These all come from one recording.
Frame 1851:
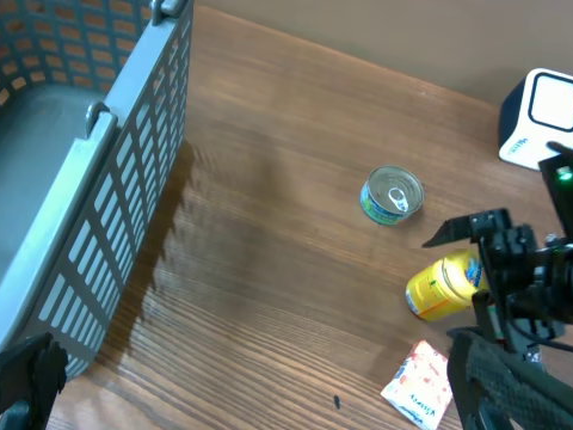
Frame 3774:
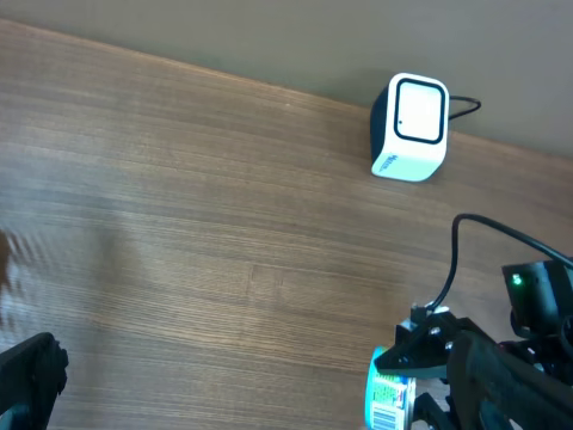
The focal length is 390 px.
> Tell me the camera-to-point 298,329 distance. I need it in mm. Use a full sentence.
The camera sees point 298,329 at a depth of 442 millimetres.
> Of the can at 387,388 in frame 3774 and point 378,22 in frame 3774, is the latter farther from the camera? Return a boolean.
true
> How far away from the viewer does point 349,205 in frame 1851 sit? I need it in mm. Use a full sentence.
Point 349,205 in frame 1851 appears at a camera distance of 528 millimetres.
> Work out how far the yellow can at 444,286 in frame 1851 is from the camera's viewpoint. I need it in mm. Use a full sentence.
The depth of the yellow can at 444,286 in frame 1851 is 406 millimetres.
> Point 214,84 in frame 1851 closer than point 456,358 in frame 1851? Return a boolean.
false
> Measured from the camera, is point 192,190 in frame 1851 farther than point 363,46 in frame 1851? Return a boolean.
false
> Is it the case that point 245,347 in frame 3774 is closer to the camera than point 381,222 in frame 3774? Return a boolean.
true
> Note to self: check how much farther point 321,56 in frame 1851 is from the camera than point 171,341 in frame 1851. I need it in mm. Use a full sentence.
Subtracting the depth of point 171,341 in frame 1851 from that of point 321,56 in frame 1851 gives 263 millimetres.
